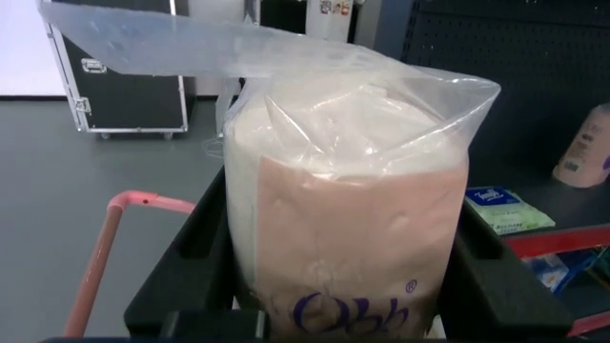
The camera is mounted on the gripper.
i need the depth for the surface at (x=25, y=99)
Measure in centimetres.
278 centimetres
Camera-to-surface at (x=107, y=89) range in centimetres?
227 centimetres
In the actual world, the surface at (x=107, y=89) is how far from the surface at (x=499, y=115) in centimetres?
246 centimetres
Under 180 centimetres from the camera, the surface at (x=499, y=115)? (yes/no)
Yes
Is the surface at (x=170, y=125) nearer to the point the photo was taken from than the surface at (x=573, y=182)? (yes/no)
No
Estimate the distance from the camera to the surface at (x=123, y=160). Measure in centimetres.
230 centimetres
